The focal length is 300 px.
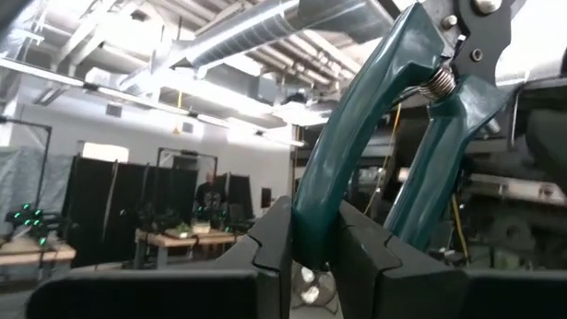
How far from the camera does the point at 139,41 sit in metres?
3.465

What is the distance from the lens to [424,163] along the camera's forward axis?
119 millimetres

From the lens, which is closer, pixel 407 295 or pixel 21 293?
pixel 407 295

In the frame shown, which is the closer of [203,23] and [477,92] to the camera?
[477,92]

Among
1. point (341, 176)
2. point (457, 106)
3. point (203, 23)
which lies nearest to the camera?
point (341, 176)

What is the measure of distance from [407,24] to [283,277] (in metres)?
0.095

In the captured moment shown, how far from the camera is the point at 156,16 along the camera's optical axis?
3.002 meters

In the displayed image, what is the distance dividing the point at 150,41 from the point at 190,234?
7.474ft

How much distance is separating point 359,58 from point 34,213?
3594mm

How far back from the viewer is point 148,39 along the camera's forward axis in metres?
3.406

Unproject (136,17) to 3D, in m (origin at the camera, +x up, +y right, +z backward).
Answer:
(1.457, -1.511, -3.057)

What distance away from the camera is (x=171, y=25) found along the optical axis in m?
3.110

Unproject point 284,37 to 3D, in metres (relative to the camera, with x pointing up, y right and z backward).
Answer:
(0.934, 0.006, -2.285)

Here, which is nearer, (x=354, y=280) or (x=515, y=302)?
(x=515, y=302)

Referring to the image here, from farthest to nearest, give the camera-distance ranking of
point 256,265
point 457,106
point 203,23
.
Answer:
point 203,23
point 457,106
point 256,265

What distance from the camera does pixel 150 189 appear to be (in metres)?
3.739

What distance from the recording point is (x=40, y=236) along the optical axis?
253.6 cm

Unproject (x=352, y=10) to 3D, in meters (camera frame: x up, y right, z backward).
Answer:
(0.891, 0.413, -1.782)

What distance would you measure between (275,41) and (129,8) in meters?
1.516

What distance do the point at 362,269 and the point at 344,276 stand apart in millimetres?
15

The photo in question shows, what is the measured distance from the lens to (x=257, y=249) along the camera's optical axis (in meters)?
0.067

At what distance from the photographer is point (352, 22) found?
1.908m

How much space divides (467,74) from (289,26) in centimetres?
219.4
